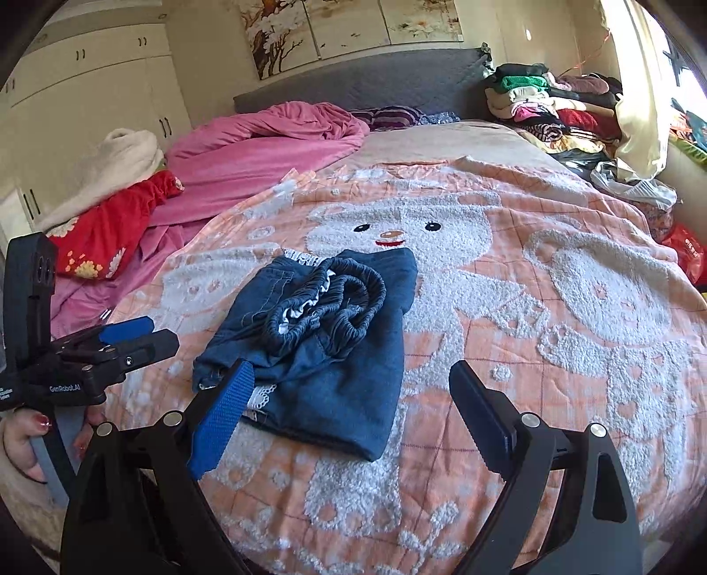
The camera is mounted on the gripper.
[request] Pixel column 414, row 93 is how far from the camera? (in centimetres)
[reply] 154
[request] What's nearer the camera in this picture, pixel column 224, row 430 or pixel column 488, row 151?
[reply] pixel column 224, row 430
[request] Which is closer to where the photo was taken from, pixel column 273, row 379 or pixel column 282, row 94?
[reply] pixel column 273, row 379
[request] what's the real distance pixel column 414, row 93 to pixel column 282, row 94
(in centimetres)
[reply] 108
[request] What is the Euclidean distance between pixel column 273, row 379 and pixel column 428, row 258? (in centimetres)
[reply] 23
[request] Find the distance between pixel column 177, row 299 and the camera. (in centimetres)
[reply] 41
